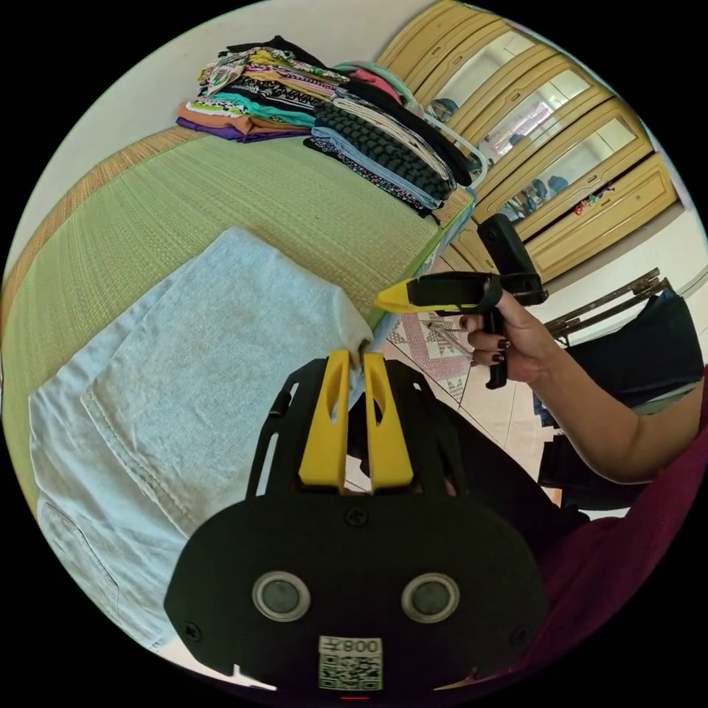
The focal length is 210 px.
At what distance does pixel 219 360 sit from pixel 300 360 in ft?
0.316

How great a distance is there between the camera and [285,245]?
1.041 ft

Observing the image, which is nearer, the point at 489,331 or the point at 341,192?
the point at 489,331

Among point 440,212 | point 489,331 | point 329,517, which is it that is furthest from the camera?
point 440,212

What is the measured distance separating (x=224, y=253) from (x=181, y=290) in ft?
0.271

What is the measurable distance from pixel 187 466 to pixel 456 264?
204.9 cm

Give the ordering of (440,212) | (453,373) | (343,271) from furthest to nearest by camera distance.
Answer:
1. (453,373)
2. (440,212)
3. (343,271)

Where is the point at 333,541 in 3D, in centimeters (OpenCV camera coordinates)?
(-0.6, 4.7, 4.1)

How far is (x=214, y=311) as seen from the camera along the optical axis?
0.711ft

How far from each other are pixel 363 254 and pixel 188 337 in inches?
13.20

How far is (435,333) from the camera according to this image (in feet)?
4.719

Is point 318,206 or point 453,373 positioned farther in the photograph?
point 453,373

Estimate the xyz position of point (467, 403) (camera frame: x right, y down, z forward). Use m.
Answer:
(0.814, 0.313, 1.395)

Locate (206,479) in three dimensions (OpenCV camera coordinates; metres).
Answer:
(-0.163, 0.129, 0.167)

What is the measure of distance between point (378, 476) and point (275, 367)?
19.5 centimetres

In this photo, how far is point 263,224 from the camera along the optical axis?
1.031 feet

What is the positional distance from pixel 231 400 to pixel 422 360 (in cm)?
126.3

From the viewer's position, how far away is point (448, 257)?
155.2 centimetres

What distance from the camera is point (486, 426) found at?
1.431 metres

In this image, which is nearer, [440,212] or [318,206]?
[318,206]

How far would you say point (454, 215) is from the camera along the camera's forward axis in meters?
0.643

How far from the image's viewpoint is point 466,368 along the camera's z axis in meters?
1.481

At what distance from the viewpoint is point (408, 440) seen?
74mm
